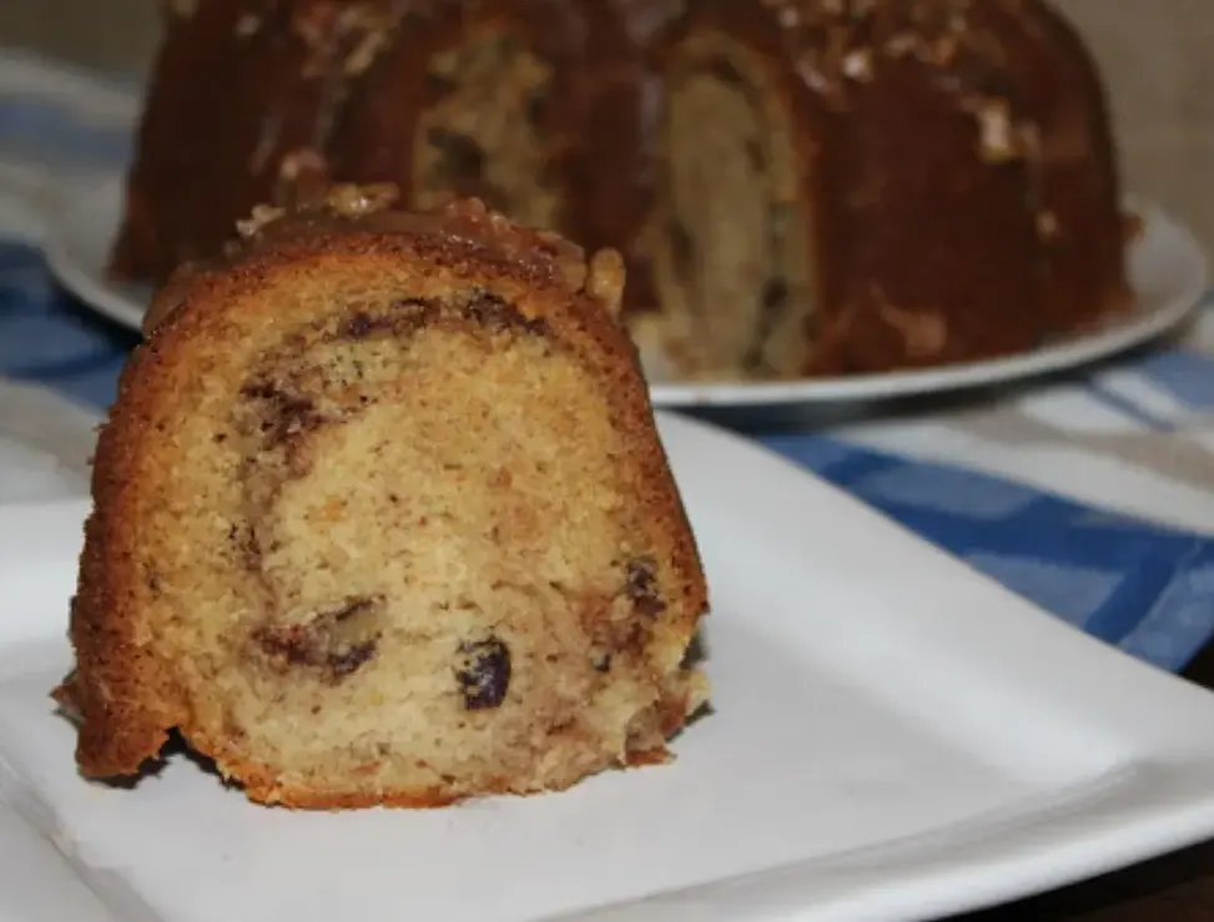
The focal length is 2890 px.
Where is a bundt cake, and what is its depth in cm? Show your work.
Pixel: (386, 520)
Edges: (56, 695), (645, 391)
Apparent size = √((645 - 56)² + (695 - 391)²) = 663 px
Physical size ≈ 10.0 cm
Distance = focal length × physical size / apparent size = 2890 × 10.0 / 663 = 43.6 cm
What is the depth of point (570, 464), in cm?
44.0
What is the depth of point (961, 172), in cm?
64.3
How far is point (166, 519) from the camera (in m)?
0.43
